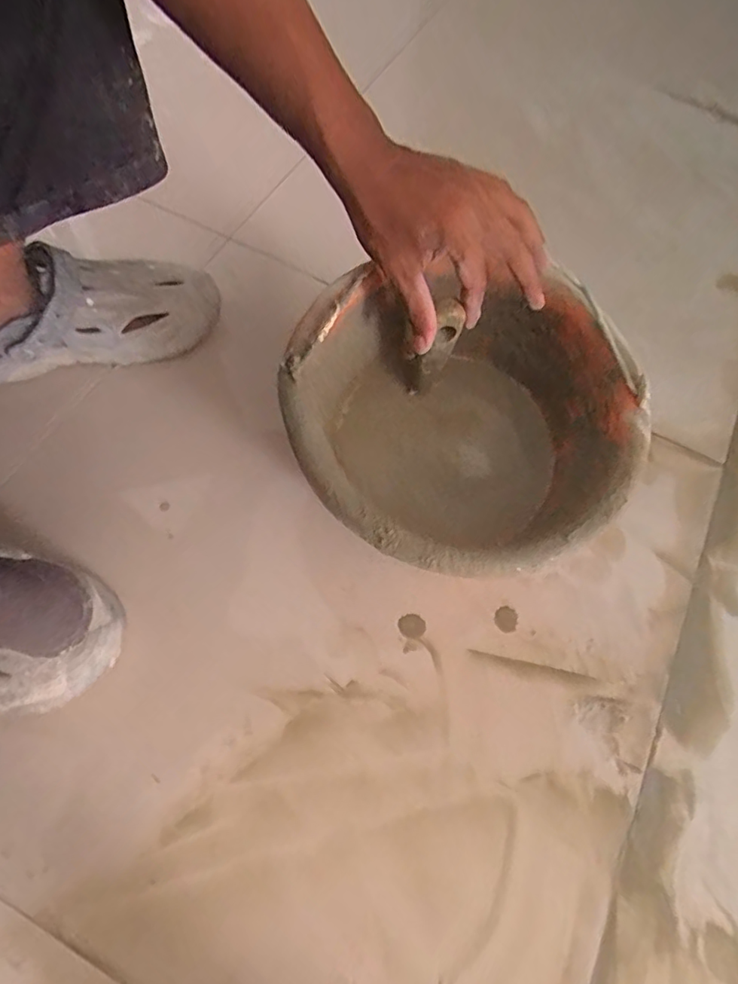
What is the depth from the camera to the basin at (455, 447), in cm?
40.5
